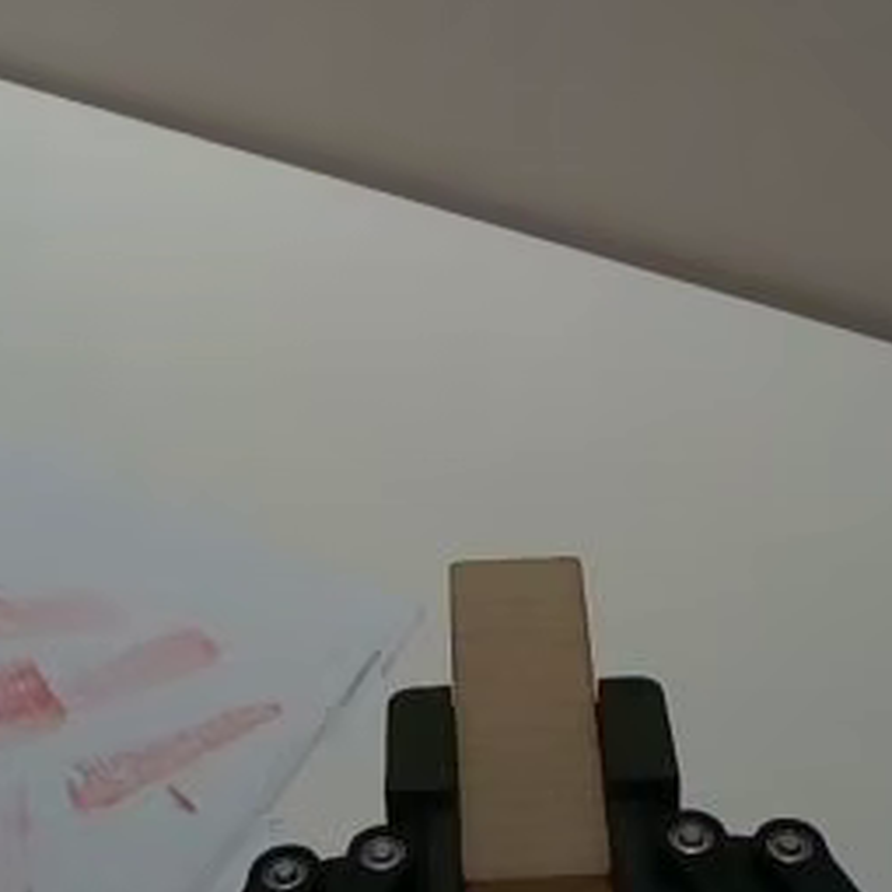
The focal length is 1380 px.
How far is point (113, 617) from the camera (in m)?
0.293
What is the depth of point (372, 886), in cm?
14.2
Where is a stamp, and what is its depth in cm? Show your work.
Position in the image: (522, 767)
Opposite edges: (457, 774), (604, 764)
Span in the image = √((604 - 457)² + (774 - 764)²) = 147 px
True span ≈ 1.7 cm
Distance from the camera = focal length · true span / span in the image = 1380 · 1.7 / 147 = 16.0 cm
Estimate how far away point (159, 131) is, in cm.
45.6
